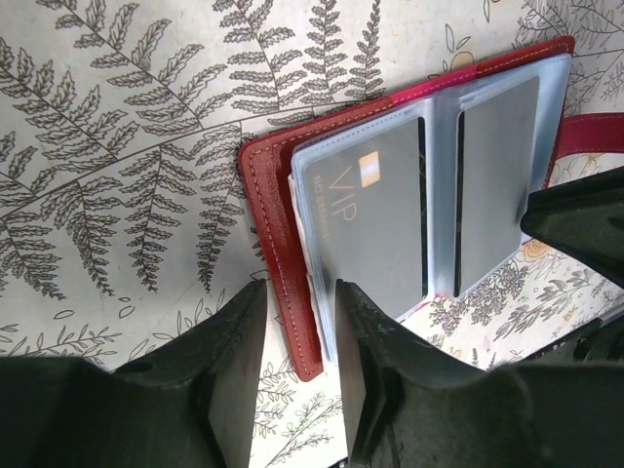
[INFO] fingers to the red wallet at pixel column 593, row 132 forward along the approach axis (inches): 3.7
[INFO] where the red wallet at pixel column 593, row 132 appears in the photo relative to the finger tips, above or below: above
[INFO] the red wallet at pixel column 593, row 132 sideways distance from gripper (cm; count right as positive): 14.6
